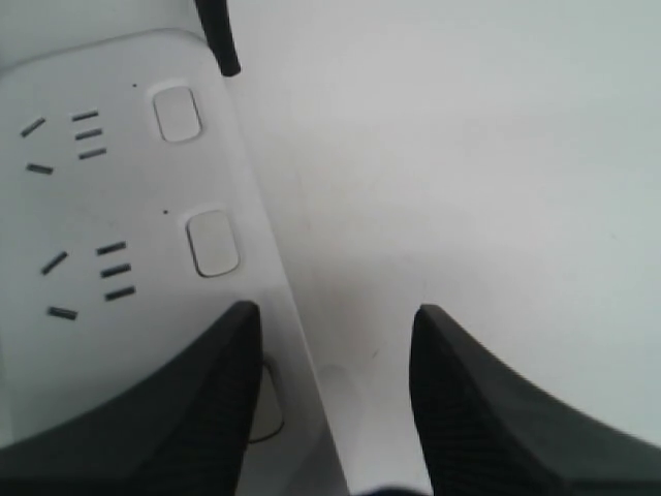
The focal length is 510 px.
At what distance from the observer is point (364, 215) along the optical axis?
0.16m

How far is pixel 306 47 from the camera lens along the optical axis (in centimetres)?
17.8

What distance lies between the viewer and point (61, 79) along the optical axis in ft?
0.45

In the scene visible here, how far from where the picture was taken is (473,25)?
0.601ft

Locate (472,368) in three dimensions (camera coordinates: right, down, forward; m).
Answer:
(0.024, 0.024, 0.087)

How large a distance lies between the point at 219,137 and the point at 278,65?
0.05 meters

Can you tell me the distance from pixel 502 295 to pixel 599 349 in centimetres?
3.2

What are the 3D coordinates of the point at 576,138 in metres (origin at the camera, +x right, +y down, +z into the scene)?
(0.083, -0.029, 0.173)

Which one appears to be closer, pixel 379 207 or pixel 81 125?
pixel 81 125

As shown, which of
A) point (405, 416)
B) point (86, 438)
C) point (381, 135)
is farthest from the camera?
point (381, 135)

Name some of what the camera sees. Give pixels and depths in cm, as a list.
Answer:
- strip (124, 207): 12.7 cm
- half-hidden switch (269, 408): 11.5 cm

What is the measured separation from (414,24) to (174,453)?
164 millimetres

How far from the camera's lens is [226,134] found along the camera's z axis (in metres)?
0.14

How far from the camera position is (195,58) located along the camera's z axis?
14.2cm

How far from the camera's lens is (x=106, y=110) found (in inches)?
5.32

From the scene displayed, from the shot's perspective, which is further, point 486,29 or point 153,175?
point 486,29

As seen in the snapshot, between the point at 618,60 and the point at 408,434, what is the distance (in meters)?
0.15

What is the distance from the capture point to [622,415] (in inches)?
5.81
